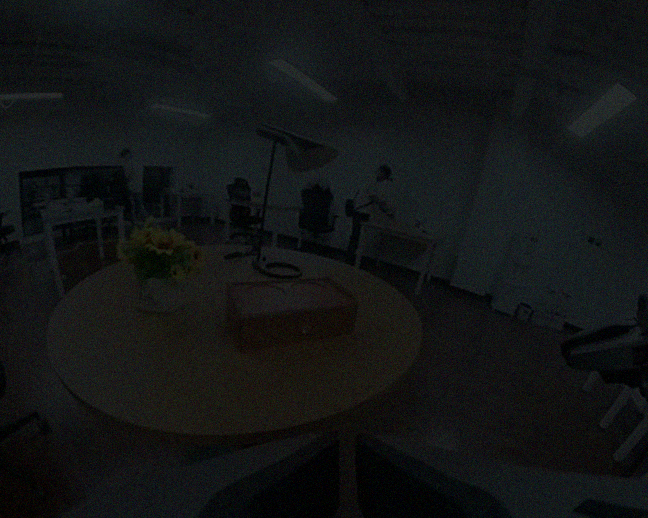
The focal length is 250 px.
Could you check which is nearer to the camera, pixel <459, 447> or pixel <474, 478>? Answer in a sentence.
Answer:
Of pixel <459, 447> and pixel <474, 478>, the one in front from the camera's view is pixel <474, 478>.
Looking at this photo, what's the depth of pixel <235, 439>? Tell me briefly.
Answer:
Pixel <235, 439> sits 11.5 in from the camera.
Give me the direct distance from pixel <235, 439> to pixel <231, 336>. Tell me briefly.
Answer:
From pixel <235, 439> to pixel <231, 336> it is 10.6 in.
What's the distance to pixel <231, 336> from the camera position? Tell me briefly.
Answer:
The camera's distance to pixel <231, 336> comes out to 21.1 in.
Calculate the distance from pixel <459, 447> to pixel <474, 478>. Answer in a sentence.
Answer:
A string stretched from pixel <459, 447> to pixel <474, 478> would measure 59.5 in.
